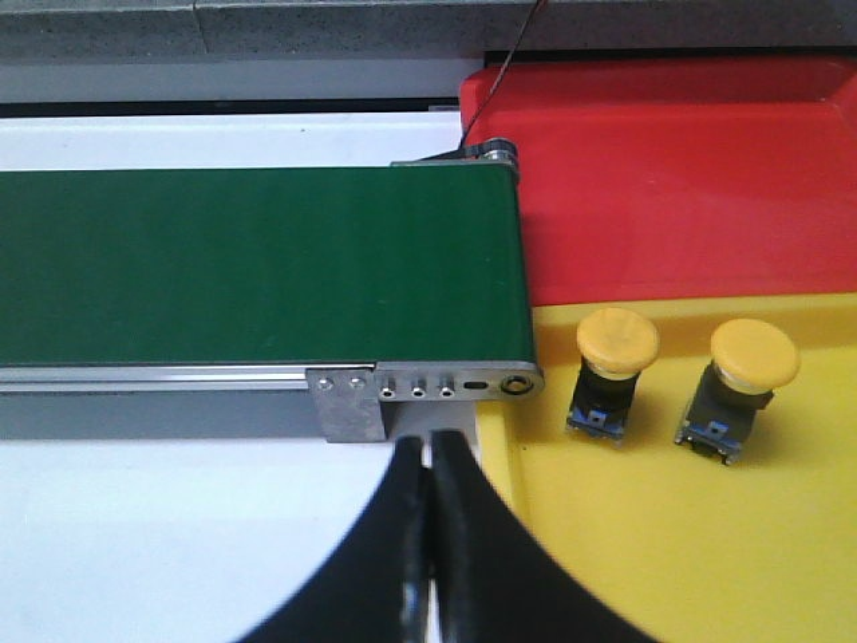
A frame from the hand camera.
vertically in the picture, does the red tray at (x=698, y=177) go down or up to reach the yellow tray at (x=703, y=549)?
down

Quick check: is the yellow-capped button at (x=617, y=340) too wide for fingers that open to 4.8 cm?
No.

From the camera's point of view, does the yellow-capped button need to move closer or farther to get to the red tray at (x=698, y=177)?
farther

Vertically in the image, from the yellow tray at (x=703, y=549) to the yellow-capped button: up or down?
up

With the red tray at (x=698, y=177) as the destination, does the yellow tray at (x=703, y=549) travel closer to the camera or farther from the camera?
farther

